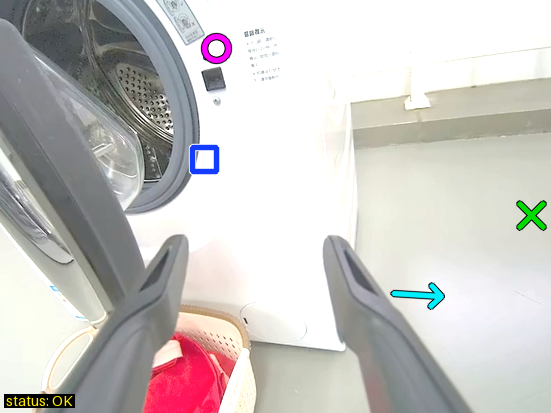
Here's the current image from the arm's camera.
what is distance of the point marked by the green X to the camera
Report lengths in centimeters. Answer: Roughly 75 centimetres.
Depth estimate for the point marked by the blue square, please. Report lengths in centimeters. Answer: I'd say 41 centimetres.
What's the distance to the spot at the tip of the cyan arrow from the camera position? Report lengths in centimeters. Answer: Its depth is about 63 centimetres.
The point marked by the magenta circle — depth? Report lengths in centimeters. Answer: Somewhere near 33 centimetres.
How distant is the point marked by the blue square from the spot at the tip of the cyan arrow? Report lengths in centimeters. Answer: It's about 49 centimetres.
